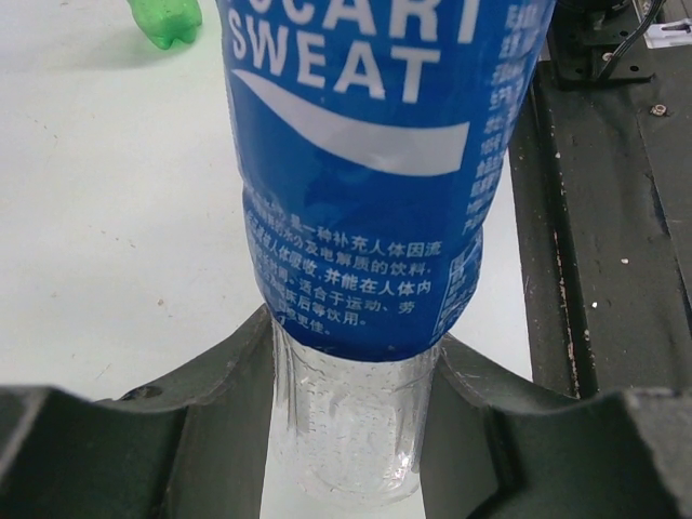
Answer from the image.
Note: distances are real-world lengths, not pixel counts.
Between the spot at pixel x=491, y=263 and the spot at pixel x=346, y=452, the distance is 19.8 cm.
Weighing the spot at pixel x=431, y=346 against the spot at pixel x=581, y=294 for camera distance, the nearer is the spot at pixel x=431, y=346.
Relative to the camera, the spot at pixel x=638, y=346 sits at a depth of 24.6 cm.
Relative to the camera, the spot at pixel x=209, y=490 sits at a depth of 7.1 cm.
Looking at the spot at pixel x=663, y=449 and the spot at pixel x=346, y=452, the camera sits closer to the spot at pixel x=663, y=449.
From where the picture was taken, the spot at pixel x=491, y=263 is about 28.3 cm away.
